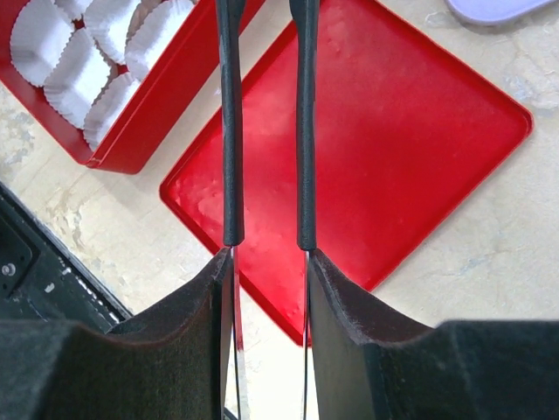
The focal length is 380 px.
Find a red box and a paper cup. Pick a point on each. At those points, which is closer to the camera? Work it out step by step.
Red box: pixel (171, 85), depth: about 32.0 cm
Paper cup: pixel (81, 73), depth: about 38.6 cm
Depths: 32.0 < 38.6
Closer to the camera: red box
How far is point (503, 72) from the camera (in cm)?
27.9
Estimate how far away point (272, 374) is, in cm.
33.2
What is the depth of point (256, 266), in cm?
33.5
